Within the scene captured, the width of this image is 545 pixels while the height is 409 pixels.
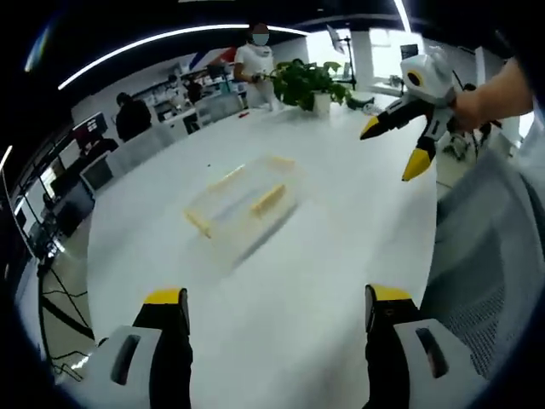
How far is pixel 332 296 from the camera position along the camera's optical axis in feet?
0.630

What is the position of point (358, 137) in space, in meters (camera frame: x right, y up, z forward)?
(0.271, 0.223, 0.525)

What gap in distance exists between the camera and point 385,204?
0.949 feet

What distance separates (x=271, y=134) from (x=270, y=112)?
16.49 inches

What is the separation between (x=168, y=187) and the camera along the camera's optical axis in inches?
18.48

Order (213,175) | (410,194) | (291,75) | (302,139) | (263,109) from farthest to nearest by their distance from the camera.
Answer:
(263,109) > (291,75) > (302,139) > (213,175) > (410,194)

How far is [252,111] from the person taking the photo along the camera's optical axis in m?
1.119

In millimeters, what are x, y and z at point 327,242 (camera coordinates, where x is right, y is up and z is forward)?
(74, -54, 254)

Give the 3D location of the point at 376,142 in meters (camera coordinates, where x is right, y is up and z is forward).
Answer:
(0.316, 0.197, 0.485)

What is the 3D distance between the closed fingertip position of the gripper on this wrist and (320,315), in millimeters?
107

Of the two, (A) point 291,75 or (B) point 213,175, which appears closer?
(B) point 213,175

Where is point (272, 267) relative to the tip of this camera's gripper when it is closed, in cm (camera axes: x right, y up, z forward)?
(-0.4, -3.5, 11.3)

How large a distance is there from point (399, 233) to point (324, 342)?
0.646 ft

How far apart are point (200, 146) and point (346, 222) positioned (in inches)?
26.72

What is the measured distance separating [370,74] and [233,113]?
4.332 m

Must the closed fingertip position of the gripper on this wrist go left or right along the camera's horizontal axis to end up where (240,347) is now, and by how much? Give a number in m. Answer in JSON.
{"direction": "left", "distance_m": 0.039}

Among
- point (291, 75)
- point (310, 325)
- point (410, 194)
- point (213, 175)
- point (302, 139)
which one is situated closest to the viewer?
point (310, 325)

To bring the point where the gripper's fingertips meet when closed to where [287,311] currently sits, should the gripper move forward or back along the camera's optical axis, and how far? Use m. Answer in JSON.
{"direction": "forward", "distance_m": 0.063}

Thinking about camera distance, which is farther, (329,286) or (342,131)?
(342,131)

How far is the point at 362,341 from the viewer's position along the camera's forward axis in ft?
0.460

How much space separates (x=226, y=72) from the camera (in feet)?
10.946

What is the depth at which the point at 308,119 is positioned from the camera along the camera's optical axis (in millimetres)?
740

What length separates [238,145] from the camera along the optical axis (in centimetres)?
61.1

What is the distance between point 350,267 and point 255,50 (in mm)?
1599

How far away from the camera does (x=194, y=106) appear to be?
2.476m

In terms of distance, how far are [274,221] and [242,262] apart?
0.286 ft
